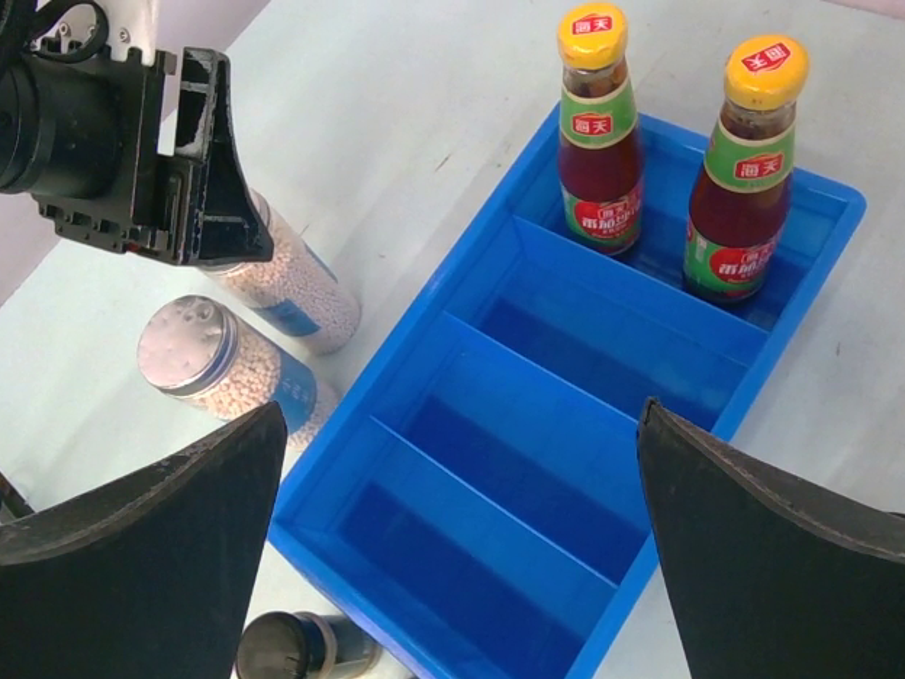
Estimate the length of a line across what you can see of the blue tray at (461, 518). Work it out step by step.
Actual span ≈ 34.6 cm
Opposite edges: (394, 652), (701, 136)
Span in the image = √((701 - 394)² + (652 - 136)²) = 600 px
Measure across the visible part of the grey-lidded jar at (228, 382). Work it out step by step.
Actual span ≈ 5.2 cm
Opposite edges: (208, 411), (261, 337)
Span in the image = √((261 - 208)² + (411 - 337)²) = 91 px
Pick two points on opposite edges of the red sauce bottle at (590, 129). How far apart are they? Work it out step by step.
Actual span ≈ 4.2 cm
Opposite edges: (560, 129), (637, 129)
Span in the image = 637 - 560 = 77 px
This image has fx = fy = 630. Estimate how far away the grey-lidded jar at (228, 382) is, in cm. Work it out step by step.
Distance from the camera = focal length · actual span / span in the image = 630 · 5.2 / 91 = 36.0 cm
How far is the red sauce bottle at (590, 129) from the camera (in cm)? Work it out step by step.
Distance from the camera = focal length · actual span / span in the image = 630 · 4.2 / 77 = 34.4 cm
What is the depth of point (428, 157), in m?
0.54
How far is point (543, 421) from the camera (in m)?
0.42
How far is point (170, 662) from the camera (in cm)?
9.1
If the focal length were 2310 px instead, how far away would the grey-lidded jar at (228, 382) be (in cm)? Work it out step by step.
Distance from the camera = focal length · actual span / span in the image = 2310 · 5.2 / 91 = 132.0 cm
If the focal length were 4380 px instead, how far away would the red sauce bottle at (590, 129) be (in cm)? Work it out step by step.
Distance from the camera = focal length · actual span / span in the image = 4380 · 4.2 / 77 = 238.9 cm
